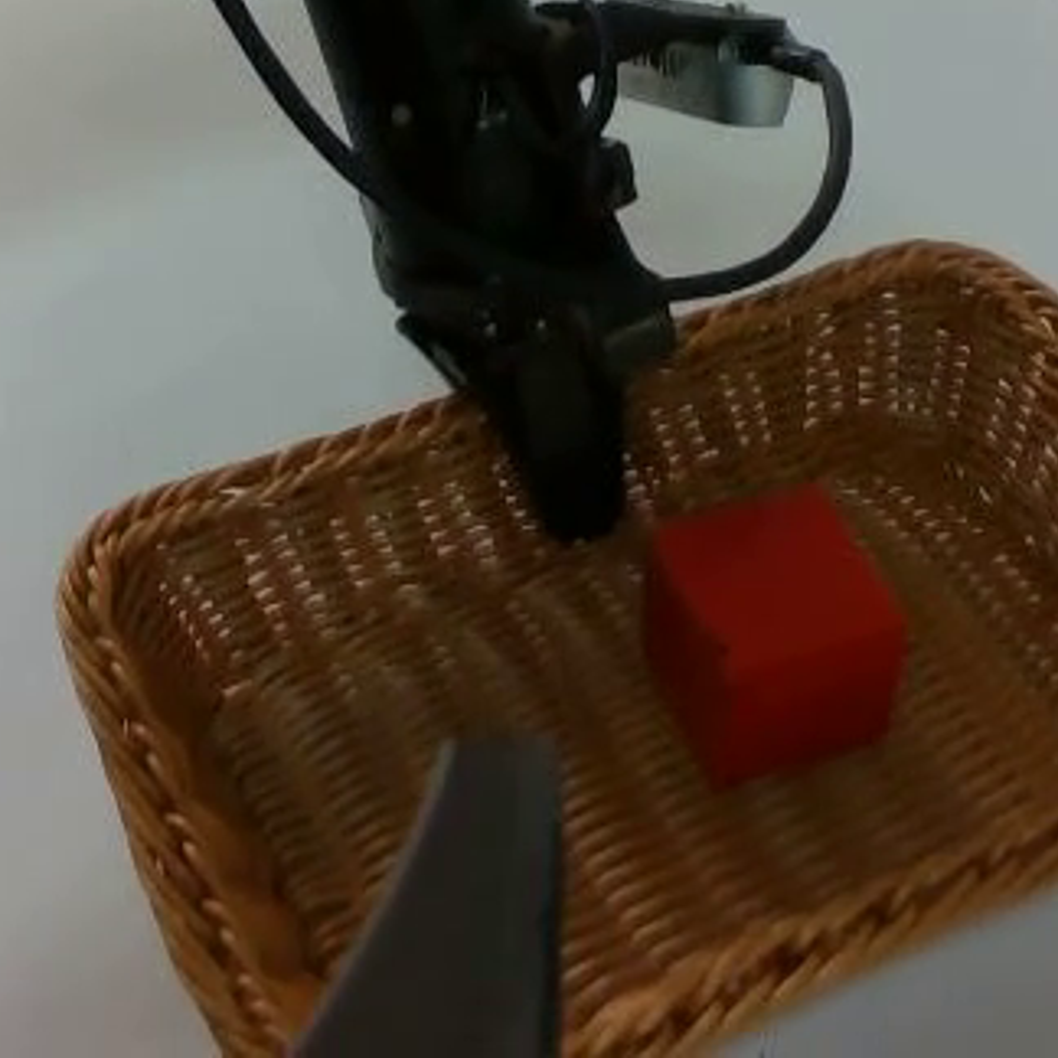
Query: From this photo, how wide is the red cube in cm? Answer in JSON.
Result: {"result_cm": 6.7}
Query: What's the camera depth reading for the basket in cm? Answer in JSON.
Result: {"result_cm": 51.3}
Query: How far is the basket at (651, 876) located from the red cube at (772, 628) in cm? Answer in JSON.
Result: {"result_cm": 7.3}
